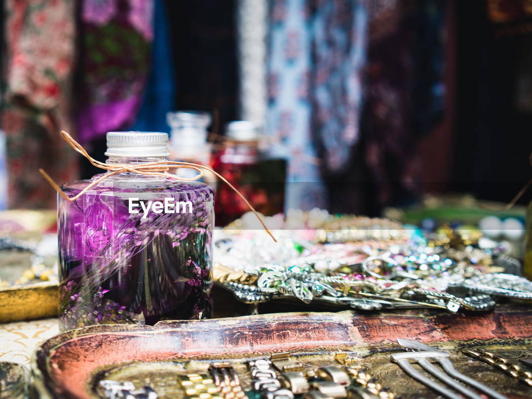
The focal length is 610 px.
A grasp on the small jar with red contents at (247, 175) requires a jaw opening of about 2.9 in.
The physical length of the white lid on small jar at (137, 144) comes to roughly 1.3 in.
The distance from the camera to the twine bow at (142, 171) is 13.1 in.
